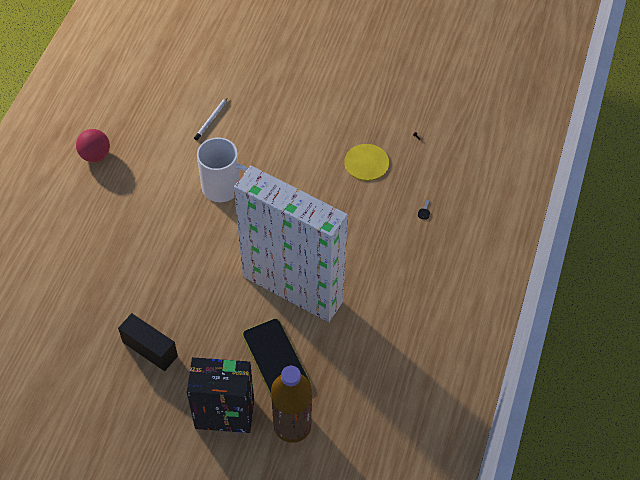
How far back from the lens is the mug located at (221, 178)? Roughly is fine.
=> Roughly 2.1 m.
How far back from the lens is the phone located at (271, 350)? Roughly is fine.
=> Roughly 2.0 m.
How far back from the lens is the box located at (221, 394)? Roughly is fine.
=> Roughly 1.8 m.
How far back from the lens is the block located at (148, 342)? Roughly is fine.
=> Roughly 1.9 m.
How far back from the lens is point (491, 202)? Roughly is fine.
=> Roughly 2.1 m.
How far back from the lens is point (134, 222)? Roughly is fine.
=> Roughly 2.1 m.
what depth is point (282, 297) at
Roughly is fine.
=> Roughly 2.0 m.
